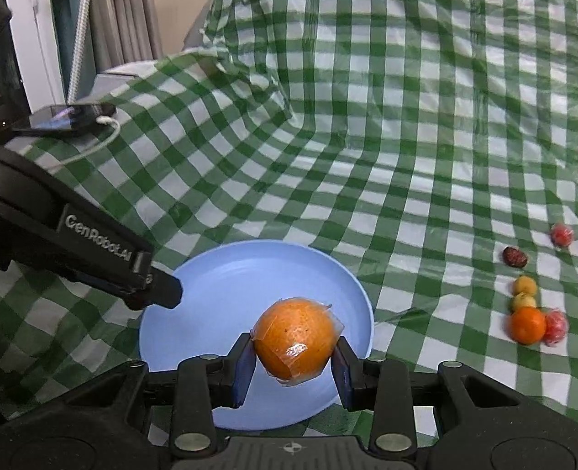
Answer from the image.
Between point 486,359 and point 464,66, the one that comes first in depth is point 486,359.
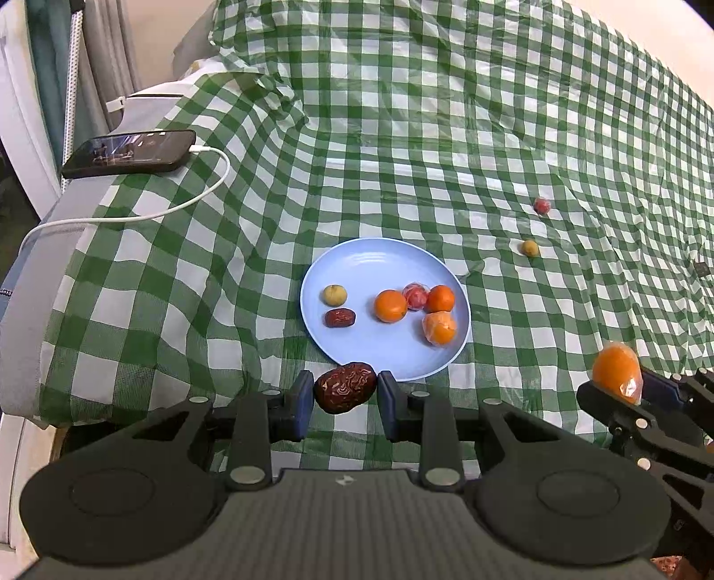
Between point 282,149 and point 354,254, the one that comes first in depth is point 354,254.
